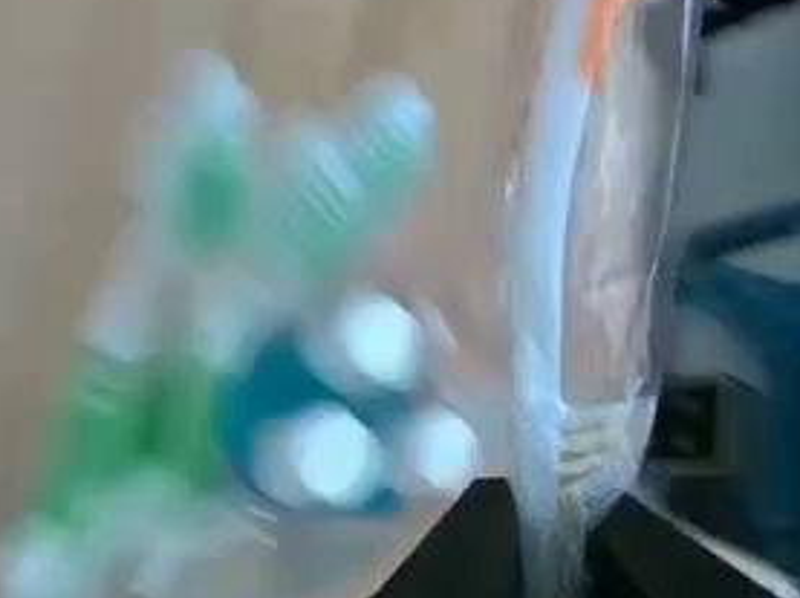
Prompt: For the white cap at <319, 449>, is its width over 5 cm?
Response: nope

